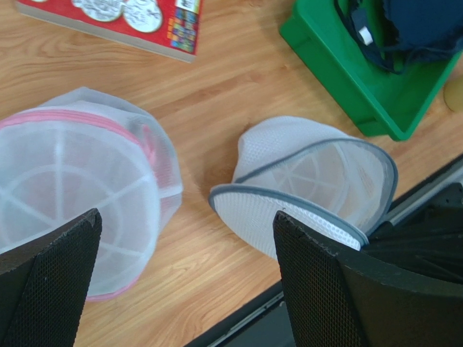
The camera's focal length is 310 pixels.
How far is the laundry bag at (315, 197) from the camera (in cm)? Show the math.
Actual size: about 16.1 cm
Edge pixels: (239, 154), (373, 229)
Apparent size = sqrt((373 - 239)^2 + (229 - 154)^2) = 154 px
Depth = focal length * actual size / apparent size = 310 * 16.1 / 154 = 32.4 cm
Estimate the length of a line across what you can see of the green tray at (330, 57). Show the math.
Actual size: about 23.0 cm
Edge pixels: (285, 40), (430, 103)
Apparent size = sqrt((430 - 285)^2 + (103 - 40)^2) = 158 px
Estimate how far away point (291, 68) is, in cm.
44.7
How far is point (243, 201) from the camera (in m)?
0.289
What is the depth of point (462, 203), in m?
0.538
